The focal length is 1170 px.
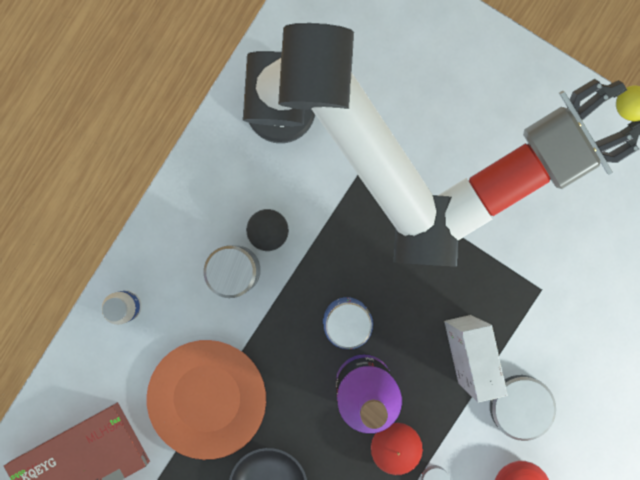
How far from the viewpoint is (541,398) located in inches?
60.80

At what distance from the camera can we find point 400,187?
1.272 metres

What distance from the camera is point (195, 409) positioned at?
5.167 feet

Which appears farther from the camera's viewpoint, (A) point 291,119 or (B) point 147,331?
(B) point 147,331

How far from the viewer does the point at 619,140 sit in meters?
1.303

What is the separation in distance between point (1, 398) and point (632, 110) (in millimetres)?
1573

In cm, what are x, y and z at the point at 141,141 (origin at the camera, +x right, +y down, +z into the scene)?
(-36.8, -20.3, 241.0)

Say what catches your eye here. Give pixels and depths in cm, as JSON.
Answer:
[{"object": "can", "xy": [524, 408], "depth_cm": 154.4}]

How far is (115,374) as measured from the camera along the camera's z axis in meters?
1.579

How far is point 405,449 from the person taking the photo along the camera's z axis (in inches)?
59.74

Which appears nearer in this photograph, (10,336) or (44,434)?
(44,434)

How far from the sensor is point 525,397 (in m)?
1.544

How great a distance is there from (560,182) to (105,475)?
0.706m

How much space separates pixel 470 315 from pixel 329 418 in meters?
0.236

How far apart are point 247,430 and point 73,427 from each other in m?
0.229

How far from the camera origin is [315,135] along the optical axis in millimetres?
1581

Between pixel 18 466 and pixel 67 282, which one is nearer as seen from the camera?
pixel 18 466

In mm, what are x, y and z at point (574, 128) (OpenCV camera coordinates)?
(281, -123, 1291)
